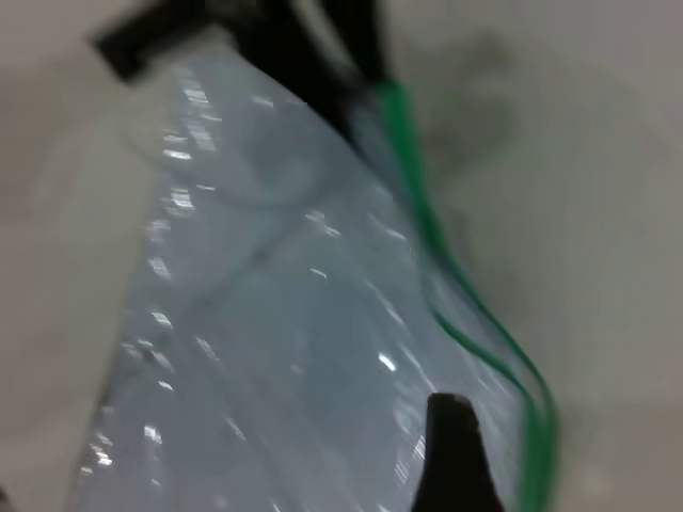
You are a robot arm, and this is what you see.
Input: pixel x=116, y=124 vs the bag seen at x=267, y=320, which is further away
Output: pixel x=116, y=124
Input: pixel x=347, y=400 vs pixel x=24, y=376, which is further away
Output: pixel x=24, y=376
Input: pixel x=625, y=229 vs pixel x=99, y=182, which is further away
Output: pixel x=99, y=182
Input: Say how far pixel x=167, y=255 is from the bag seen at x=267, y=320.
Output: 7.7 centimetres
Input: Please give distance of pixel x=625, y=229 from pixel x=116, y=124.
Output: 30.4 centimetres
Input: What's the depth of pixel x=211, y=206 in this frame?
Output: 38.0 centimetres
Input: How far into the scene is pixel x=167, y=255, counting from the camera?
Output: 38.1 centimetres
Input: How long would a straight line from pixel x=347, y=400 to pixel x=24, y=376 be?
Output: 19.9 centimetres
